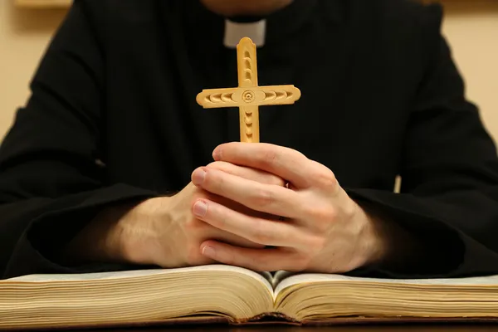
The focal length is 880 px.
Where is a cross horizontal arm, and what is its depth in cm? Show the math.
Pixel: (248, 96)
Edges: (197, 100), (300, 94)
Size in pixels = √((300 - 197)² + (100 - 94)²) = 103 px
True size ≈ 8.5 cm
Depth = focal length × true size / size in pixels = 880 × 8.5 / 103 = 72.6 cm
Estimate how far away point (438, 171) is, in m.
0.963
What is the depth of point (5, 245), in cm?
80.7
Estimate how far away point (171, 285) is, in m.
0.629
